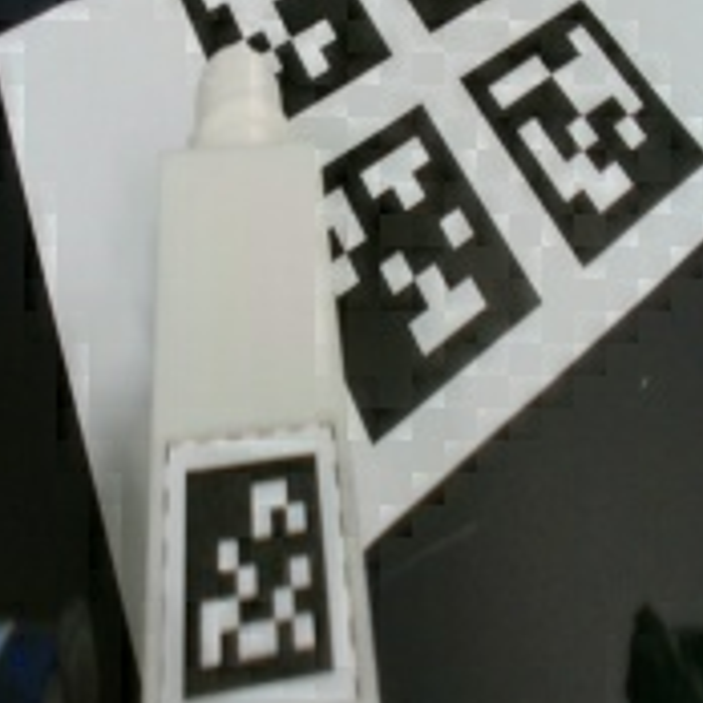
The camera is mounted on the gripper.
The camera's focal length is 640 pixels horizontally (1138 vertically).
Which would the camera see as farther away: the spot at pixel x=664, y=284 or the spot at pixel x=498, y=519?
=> the spot at pixel x=664, y=284
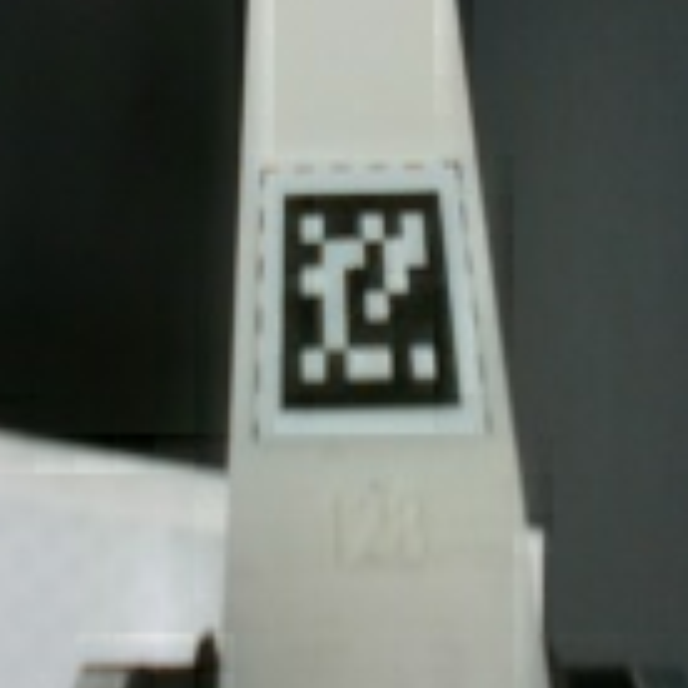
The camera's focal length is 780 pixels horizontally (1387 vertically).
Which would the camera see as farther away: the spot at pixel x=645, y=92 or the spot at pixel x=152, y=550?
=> the spot at pixel x=645, y=92
